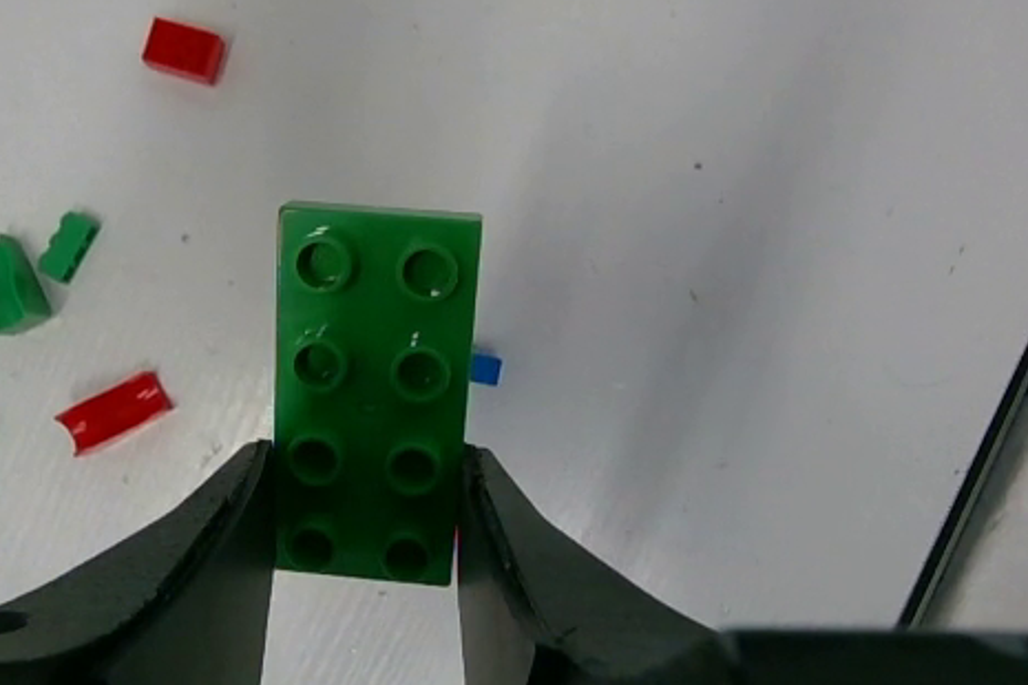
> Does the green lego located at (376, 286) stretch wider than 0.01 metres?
yes
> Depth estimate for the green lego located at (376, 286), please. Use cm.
13.3 centimetres
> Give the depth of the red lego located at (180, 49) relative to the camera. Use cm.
29.8 centimetres
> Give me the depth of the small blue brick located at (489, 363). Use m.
0.288 metres
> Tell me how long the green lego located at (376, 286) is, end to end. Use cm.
6.1 centimetres
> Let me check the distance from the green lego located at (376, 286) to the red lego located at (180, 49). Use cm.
20.4 centimetres
